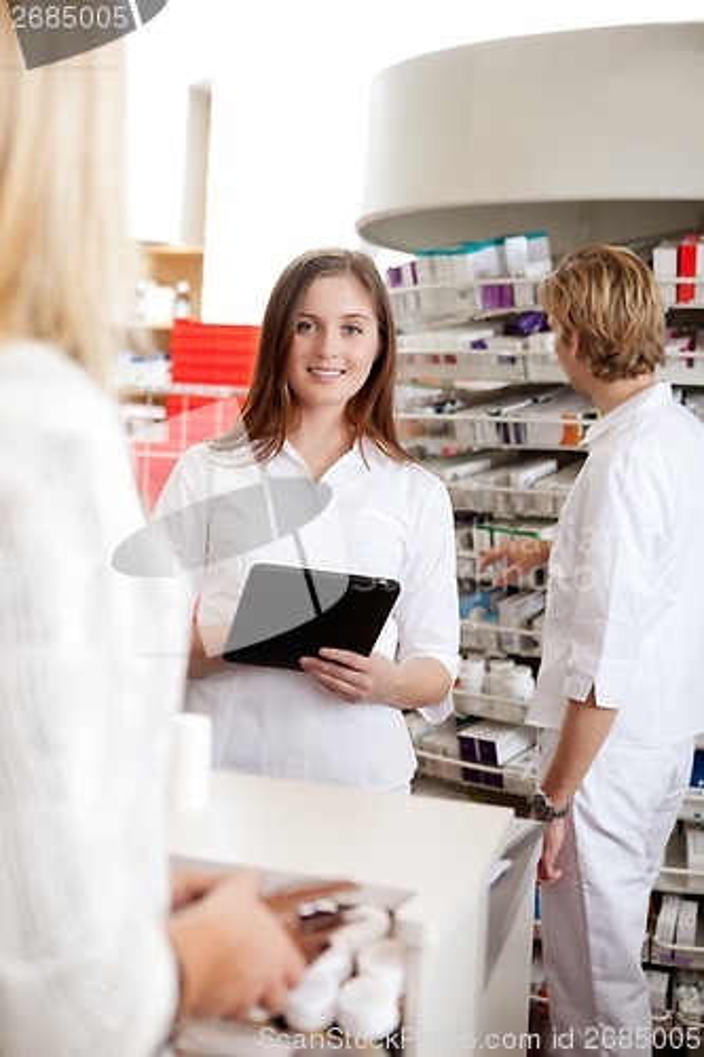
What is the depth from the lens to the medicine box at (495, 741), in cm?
239.5
